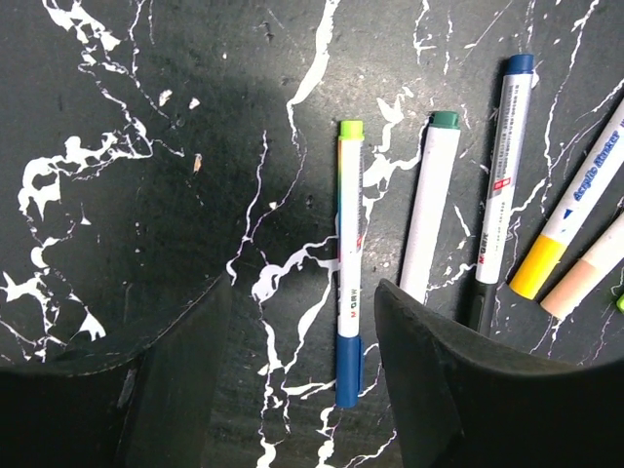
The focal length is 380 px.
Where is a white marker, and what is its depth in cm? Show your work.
Location: (443, 134)
Edges: (415, 203), (443, 208)
Apparent size = √((443 - 415)² + (208 - 203)²) = 28 px
True size ≈ 1.2 cm
Depth = focal length · true size / apparent size = 380 · 1.2 / 28 = 16.3 cm
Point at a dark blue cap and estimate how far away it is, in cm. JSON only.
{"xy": [521, 63], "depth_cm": 15.2}
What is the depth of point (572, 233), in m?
0.17
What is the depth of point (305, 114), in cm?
16.0
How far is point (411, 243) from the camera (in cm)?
17.5
